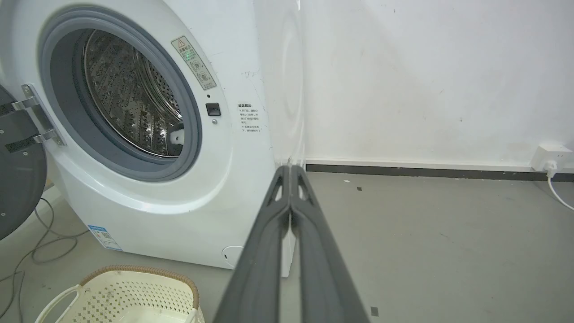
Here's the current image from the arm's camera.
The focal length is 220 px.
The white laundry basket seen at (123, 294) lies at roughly 54 centimeters from the camera.
